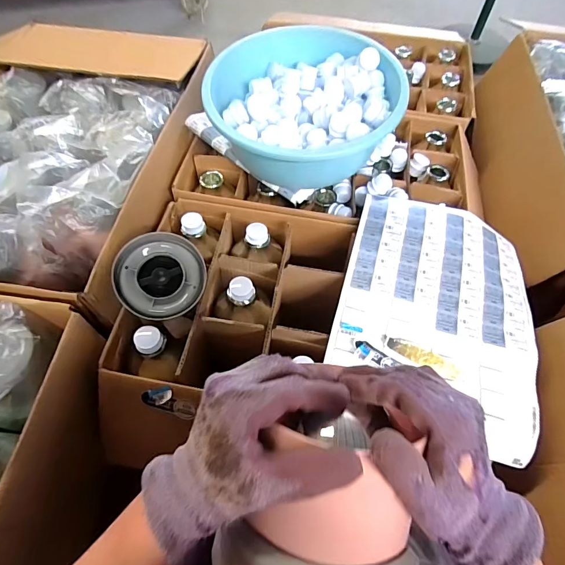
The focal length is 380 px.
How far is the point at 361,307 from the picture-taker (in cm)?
61.3

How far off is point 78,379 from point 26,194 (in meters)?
0.310

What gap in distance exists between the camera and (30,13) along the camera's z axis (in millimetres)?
1648

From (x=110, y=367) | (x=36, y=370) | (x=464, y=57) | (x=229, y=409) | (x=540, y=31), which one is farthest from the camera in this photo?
(x=464, y=57)

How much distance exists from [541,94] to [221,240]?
0.774 m

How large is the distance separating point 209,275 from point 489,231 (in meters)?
0.525

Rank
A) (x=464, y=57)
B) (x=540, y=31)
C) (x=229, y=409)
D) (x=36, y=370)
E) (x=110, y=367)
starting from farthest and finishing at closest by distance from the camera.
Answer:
(x=464, y=57) > (x=540, y=31) > (x=110, y=367) > (x=36, y=370) > (x=229, y=409)

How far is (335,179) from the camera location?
2.454 ft

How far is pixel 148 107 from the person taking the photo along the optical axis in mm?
765

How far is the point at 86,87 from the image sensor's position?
2.675ft

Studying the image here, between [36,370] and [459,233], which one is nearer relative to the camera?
[36,370]

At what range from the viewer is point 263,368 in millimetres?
258

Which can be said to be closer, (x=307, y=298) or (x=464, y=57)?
(x=307, y=298)

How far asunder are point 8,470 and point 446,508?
460 mm

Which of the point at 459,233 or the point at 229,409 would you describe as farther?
the point at 459,233

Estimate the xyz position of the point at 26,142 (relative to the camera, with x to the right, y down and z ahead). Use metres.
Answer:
(-0.494, -0.270, 0.745)

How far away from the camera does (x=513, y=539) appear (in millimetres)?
235

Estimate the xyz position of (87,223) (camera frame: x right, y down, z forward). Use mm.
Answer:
(-323, -97, 636)

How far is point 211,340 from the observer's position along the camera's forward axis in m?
0.650

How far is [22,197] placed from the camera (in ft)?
1.995

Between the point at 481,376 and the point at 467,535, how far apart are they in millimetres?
368

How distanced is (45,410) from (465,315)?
24.15 inches

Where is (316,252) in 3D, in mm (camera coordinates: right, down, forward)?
(69, -60, 768)
